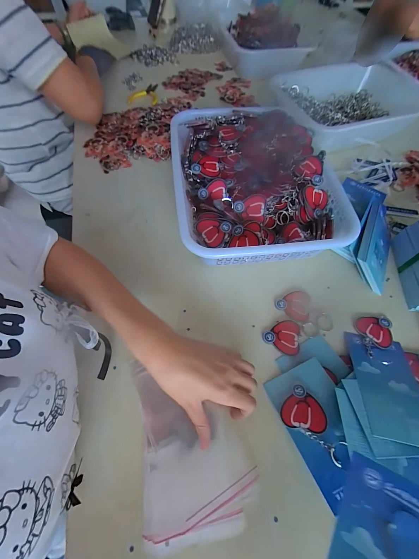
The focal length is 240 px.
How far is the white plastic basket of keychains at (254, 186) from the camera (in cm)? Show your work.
Edge pixels: (176, 213), (356, 213)
Physical size across the line of sight: about 32.9 cm
Size in pixels = 356 - 176 = 180 px
Depth = focal length * physical size / size in pixels = 240 * 32.9 / 180 = 43.9 cm
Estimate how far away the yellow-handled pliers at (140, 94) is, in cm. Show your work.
Edge pixels: (127, 98), (157, 98)
Physical size across the line of sight: about 8.1 cm
Size in pixels = 157 - 127 = 30 px
Depth = focal length * physical size / size in pixels = 240 * 8.1 / 30 = 64.8 cm
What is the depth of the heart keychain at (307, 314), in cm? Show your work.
Edge pixels: (284, 294), (328, 331)
Physical size across the line of sight: about 8.8 cm
Size in pixels = sqrt((328 - 284)^2 + (331 - 294)^2) = 57 px
Depth = focal length * physical size / size in pixels = 240 * 8.8 / 57 = 37.1 cm
